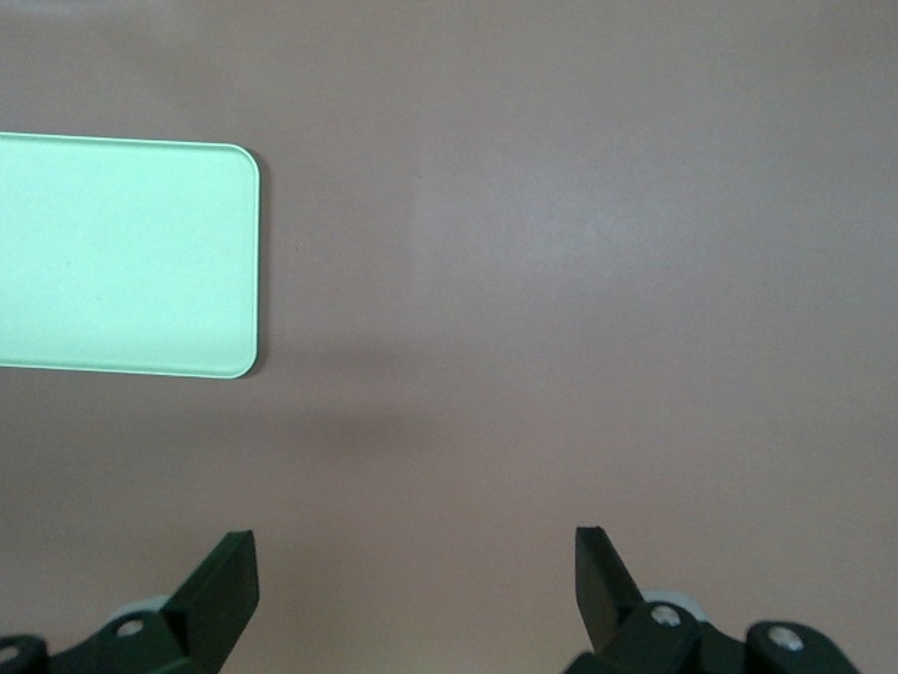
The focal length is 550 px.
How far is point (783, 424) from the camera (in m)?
0.631
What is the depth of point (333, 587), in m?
0.663
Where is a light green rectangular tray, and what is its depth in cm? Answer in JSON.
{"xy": [128, 253], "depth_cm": 62.2}
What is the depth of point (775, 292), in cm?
61.5
